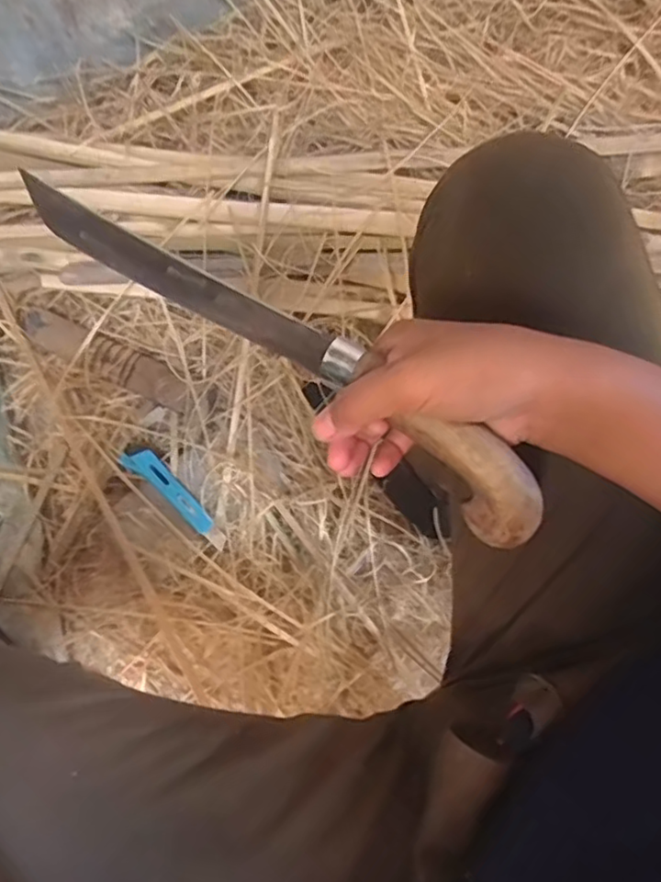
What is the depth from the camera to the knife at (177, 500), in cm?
74.2
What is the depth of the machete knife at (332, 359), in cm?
37.6
